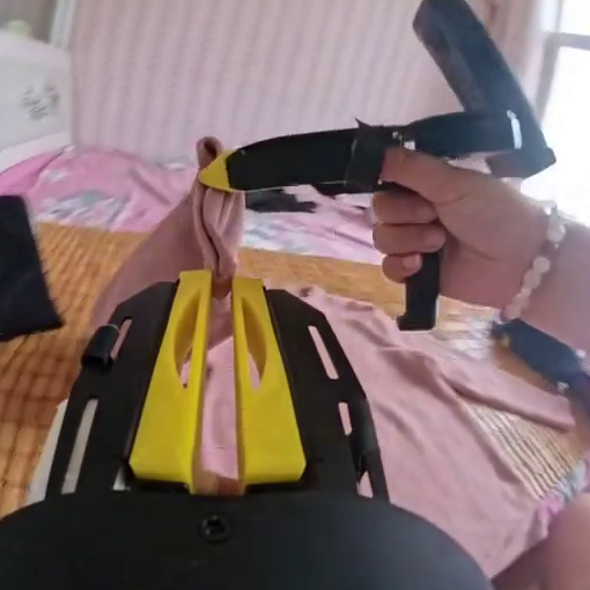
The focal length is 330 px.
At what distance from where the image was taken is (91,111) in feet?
5.58

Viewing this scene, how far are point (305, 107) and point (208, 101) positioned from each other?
70.7 cm

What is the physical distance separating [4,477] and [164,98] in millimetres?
2276

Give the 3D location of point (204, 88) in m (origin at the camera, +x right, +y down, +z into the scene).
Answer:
(-0.566, -1.404, 1.876)

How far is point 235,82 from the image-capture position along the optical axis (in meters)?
1.92

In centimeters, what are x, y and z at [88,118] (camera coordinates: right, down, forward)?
(-137.3, -121.7, 171.6)

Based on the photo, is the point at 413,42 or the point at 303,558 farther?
the point at 413,42

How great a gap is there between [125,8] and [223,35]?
0.69 m

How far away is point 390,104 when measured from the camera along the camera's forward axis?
230.1 centimetres

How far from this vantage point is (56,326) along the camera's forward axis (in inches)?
19.99

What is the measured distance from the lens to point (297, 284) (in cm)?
100.1

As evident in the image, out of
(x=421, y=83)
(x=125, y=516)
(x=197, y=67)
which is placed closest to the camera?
(x=125, y=516)

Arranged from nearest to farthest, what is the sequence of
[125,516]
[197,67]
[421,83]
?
1. [125,516]
2. [197,67]
3. [421,83]

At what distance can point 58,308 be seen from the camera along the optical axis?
55.2 cm

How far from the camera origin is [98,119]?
1.75m

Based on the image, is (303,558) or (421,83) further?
(421,83)

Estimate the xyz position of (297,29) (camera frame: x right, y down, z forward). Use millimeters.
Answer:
(109, -1808, 1803)

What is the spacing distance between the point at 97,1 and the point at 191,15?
649 mm

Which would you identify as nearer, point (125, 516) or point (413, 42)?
point (125, 516)

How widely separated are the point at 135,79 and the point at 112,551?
7.960 ft

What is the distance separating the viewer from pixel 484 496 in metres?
0.51

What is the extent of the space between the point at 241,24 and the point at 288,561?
2.48m

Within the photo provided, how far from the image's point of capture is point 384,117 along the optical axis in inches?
92.16
